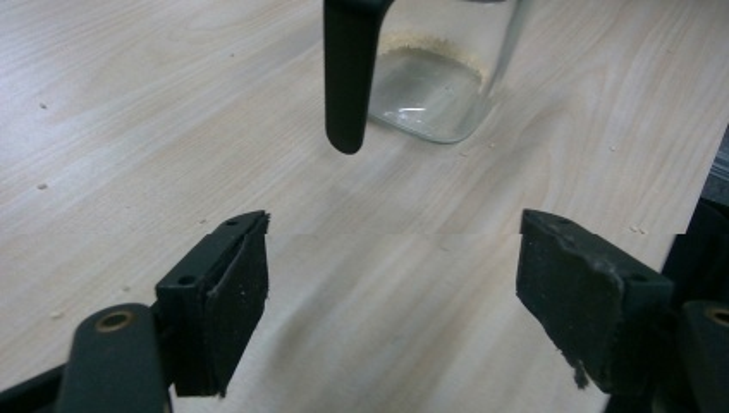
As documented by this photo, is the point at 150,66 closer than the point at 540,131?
No

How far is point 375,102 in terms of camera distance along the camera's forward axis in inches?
7.16

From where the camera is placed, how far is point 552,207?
0.150 metres

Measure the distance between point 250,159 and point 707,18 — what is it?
29.3 centimetres

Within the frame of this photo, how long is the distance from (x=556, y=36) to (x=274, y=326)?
22.2cm

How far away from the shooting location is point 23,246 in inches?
5.31

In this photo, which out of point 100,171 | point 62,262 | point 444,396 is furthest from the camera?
point 100,171

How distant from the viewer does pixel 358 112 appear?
0.125m

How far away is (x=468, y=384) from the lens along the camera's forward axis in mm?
113

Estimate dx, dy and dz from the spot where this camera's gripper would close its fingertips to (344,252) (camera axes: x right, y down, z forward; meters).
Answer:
(-0.017, 0.009, 0.023)

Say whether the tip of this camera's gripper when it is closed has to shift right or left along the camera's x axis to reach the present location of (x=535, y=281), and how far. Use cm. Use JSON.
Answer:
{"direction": "right", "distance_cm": 3.1}

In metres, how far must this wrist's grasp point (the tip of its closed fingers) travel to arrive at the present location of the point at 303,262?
0.040

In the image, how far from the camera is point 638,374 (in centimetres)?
6.6

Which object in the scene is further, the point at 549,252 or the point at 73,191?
the point at 73,191

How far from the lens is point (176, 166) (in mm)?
158

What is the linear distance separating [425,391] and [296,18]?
211 mm

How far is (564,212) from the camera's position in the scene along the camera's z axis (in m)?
0.149

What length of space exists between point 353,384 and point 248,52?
176 mm

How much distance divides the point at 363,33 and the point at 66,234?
13.0cm

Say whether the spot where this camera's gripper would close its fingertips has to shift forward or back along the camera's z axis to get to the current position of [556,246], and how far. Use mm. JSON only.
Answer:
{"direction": "back", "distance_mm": 33}

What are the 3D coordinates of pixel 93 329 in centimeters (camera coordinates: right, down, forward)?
(-4.4, 2.0, 6.0)

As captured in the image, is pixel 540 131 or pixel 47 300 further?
pixel 540 131

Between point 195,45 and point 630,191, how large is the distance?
228 millimetres

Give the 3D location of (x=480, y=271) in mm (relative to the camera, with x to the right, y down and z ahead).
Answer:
(42, 23, 134)

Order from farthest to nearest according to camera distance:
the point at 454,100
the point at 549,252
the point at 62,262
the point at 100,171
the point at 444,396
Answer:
the point at 454,100 → the point at 100,171 → the point at 62,262 → the point at 444,396 → the point at 549,252

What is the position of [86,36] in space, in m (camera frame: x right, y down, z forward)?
(-0.156, -0.095, 0.208)

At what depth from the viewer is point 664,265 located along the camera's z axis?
0.447 feet
